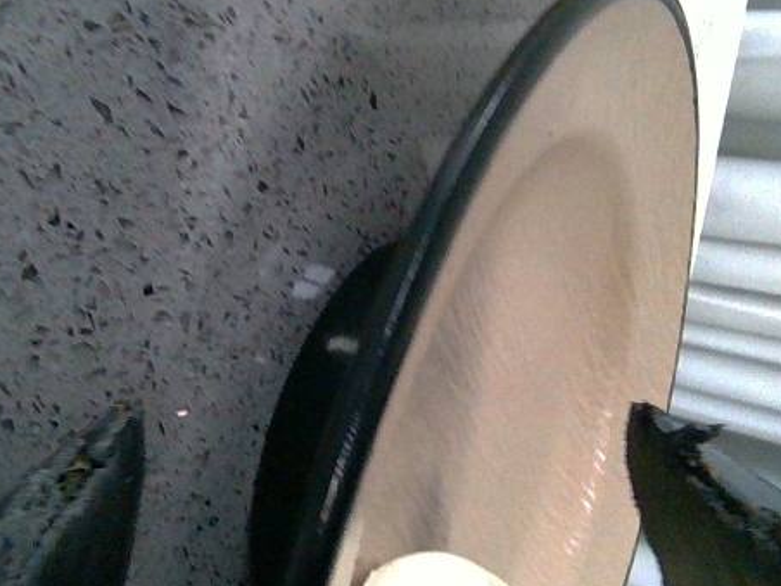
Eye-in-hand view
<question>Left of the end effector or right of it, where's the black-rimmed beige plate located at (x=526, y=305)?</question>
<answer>right</answer>
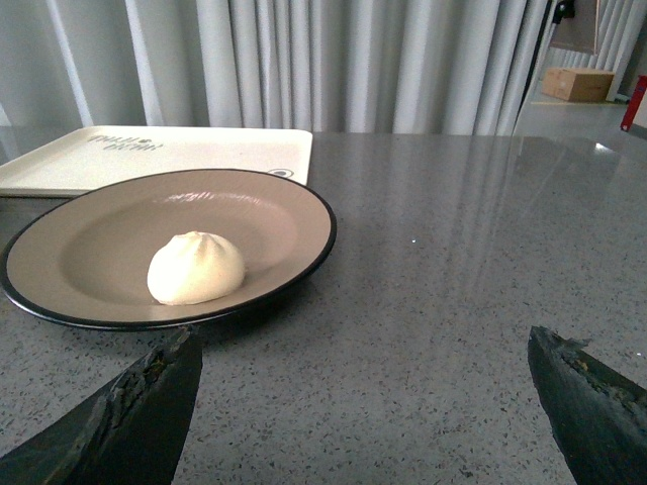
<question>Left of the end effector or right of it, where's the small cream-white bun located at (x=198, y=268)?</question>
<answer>left</answer>
